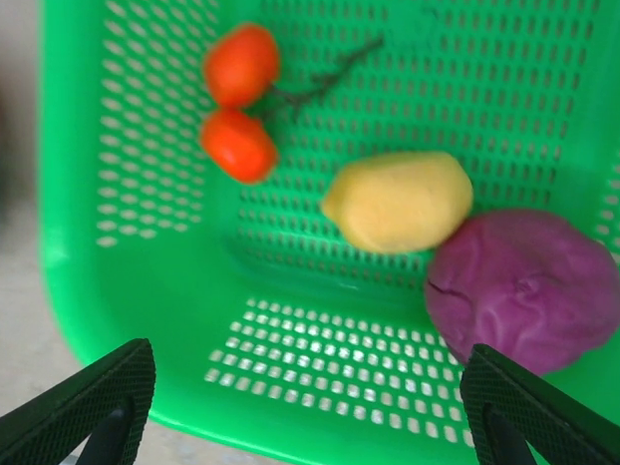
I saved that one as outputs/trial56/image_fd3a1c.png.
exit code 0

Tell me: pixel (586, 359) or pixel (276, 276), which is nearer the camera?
pixel (586, 359)
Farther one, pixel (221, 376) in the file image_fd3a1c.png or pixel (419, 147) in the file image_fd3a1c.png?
pixel (419, 147) in the file image_fd3a1c.png
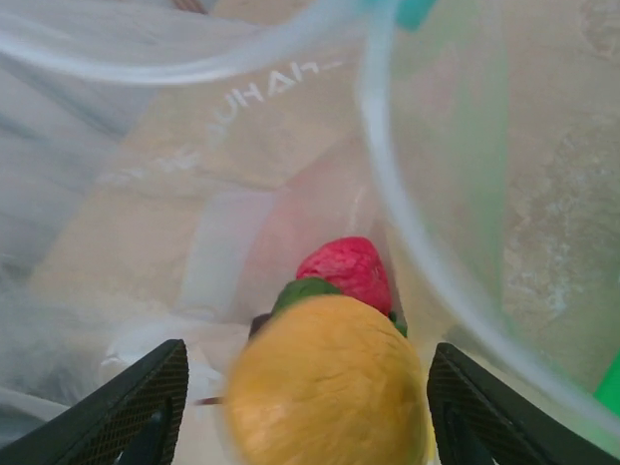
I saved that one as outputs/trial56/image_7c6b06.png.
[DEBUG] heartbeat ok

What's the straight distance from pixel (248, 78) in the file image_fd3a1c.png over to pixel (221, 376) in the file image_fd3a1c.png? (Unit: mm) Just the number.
138
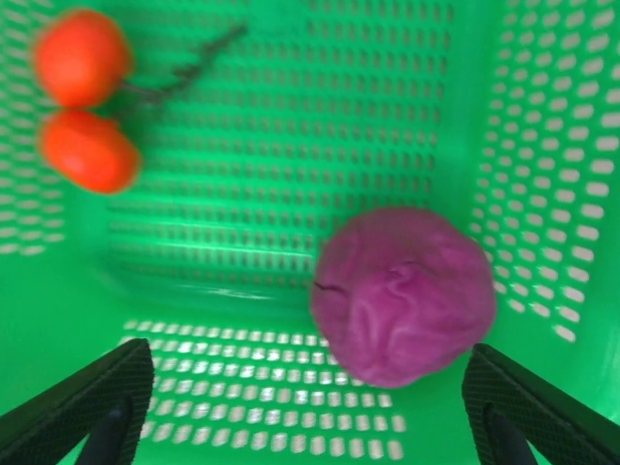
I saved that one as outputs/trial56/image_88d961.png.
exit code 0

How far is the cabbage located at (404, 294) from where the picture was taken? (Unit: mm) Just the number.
143
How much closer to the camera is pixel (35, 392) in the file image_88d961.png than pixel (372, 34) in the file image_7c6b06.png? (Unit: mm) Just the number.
272
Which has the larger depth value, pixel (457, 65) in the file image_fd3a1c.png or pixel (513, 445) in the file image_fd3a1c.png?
pixel (457, 65) in the file image_fd3a1c.png
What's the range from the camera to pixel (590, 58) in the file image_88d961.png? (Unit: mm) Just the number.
131
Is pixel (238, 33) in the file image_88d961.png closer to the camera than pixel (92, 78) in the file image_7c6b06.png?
yes
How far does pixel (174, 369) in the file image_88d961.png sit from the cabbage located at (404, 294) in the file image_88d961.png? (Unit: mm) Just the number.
108
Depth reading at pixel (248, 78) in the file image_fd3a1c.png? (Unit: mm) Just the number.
187
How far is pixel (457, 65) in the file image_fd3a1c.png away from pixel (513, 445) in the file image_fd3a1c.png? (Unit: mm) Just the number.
180
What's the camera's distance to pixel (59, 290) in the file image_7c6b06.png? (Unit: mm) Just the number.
489
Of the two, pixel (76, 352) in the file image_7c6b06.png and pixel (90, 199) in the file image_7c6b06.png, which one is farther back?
pixel (90, 199) in the file image_7c6b06.png
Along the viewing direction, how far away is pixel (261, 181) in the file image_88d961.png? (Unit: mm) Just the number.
204
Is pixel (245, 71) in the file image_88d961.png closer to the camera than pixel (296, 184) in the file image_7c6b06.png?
yes
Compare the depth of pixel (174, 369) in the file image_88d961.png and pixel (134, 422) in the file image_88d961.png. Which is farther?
pixel (174, 369) in the file image_88d961.png
